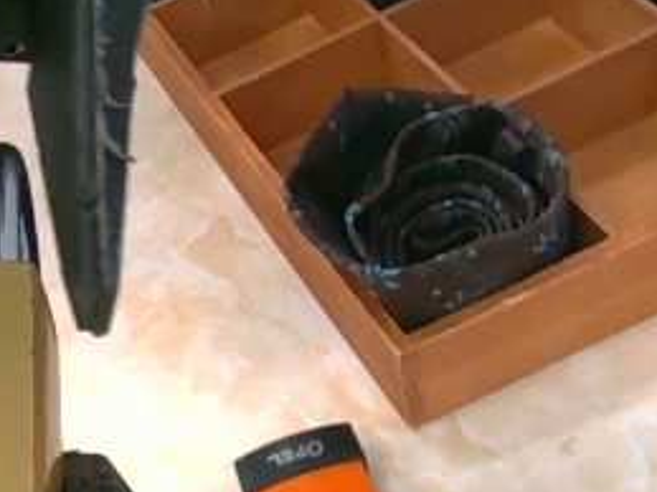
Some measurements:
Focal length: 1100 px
please estimate depth for the spot at pixel (376,290)
Report lengths in centimetres. A rough figure will do.

40

please estimate depth for the spot at pixel (229,265)
Report lengths in centimetres. A rough figure will do.

51

please estimate depth for the spot at pixel (478,457)
Report lengths in centimetres. A rough figure will do.

43

please estimate depth for the spot at pixel (90,226)
Report lengths in centimetres. A rough figure will do.

17

please estimate depth for the spot at pixel (432,320)
Report lengths in centimetres. A rough figure will do.

41

please estimate depth for the spot at pixel (452,280)
Report lengths in centimetres. A rough figure will do.

40

distance from camera to the spot at pixel (343,49) (centimetres)? A rough figure will do.

53

